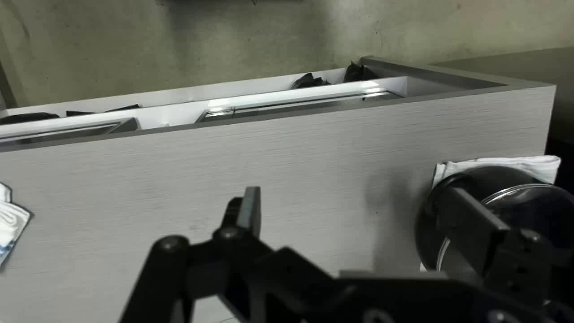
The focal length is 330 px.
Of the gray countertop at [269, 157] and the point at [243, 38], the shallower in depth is the gray countertop at [269, 157].
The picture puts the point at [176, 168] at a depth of 55.7 cm.
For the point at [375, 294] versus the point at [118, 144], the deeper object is the point at [118, 144].
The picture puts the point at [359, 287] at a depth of 9.1 cm.
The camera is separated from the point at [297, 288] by 8.4 cm.
